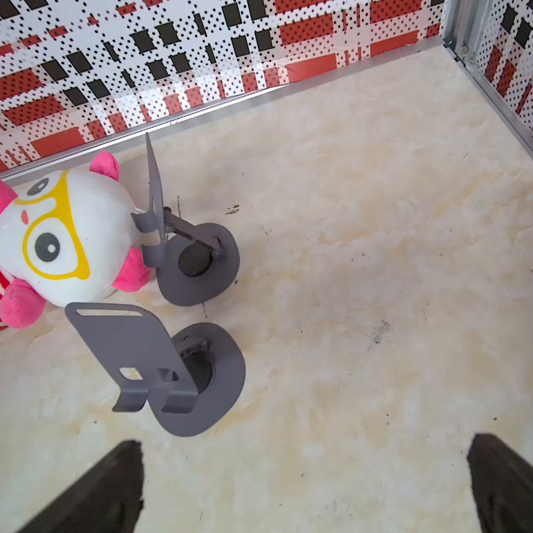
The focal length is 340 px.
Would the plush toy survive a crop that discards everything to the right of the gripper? yes
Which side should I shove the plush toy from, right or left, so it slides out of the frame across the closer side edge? right
